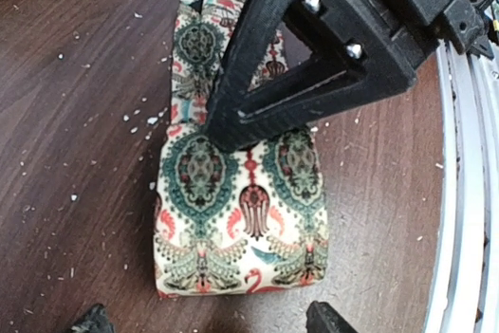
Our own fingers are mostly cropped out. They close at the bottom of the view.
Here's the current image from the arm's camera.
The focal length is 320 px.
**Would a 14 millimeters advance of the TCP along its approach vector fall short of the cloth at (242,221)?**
Yep

